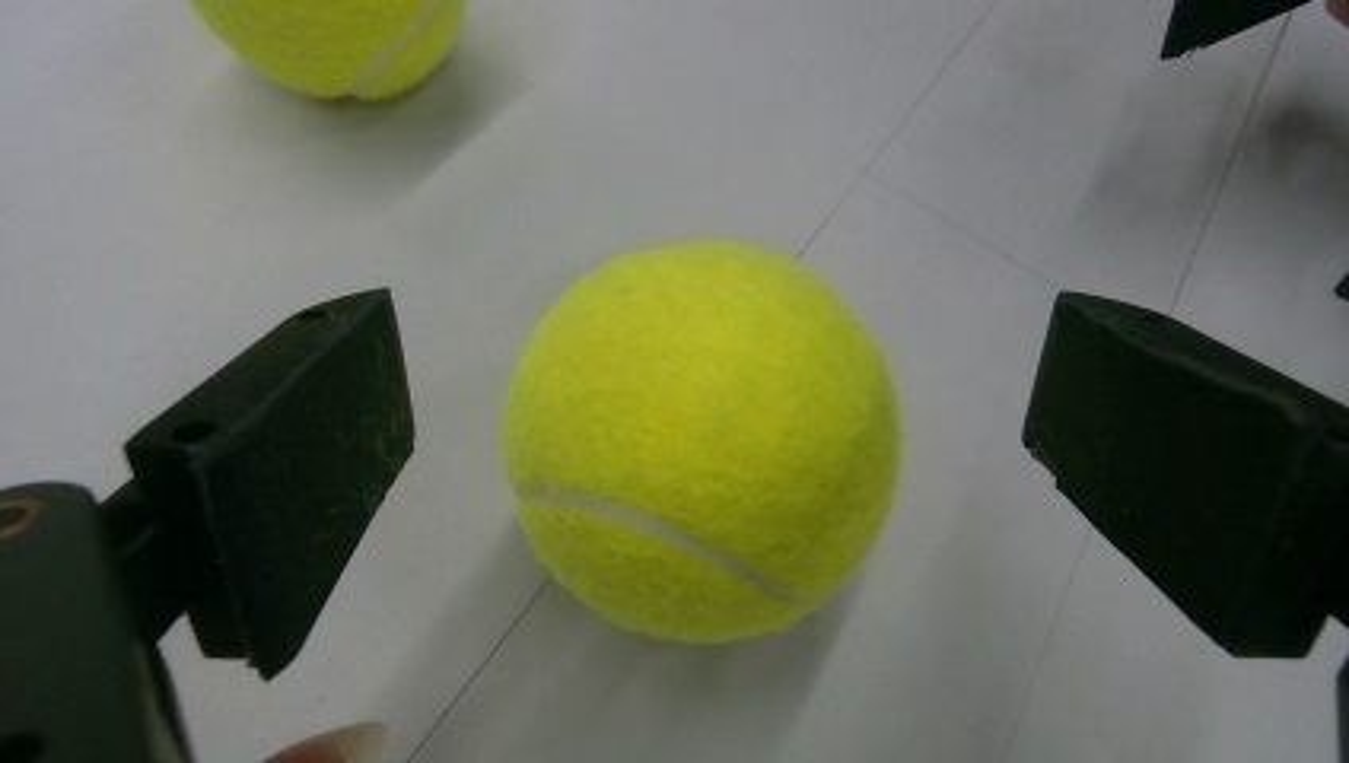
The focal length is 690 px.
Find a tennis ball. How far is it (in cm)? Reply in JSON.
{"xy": [701, 433], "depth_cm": 8.8}
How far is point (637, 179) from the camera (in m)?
0.186
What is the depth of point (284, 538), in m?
0.068
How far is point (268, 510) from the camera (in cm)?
6.6
